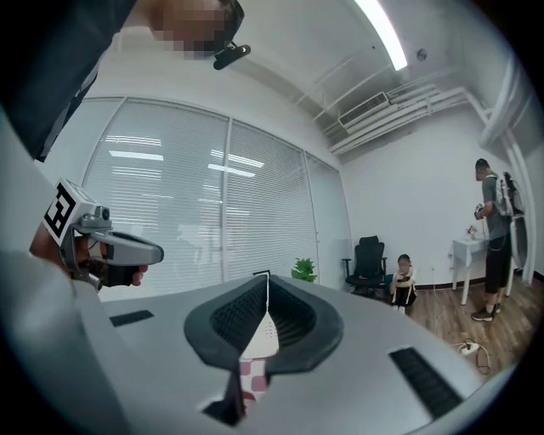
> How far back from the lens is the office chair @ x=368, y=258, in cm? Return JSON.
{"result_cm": 175.4}
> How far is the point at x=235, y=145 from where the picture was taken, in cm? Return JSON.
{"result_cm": 111.2}
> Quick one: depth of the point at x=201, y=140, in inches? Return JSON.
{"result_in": 36.6}
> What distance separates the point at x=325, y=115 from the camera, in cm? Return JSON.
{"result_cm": 217.3}
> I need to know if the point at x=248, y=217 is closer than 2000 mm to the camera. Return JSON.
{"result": true}
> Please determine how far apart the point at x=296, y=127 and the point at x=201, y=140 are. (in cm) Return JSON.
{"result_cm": 150.9}
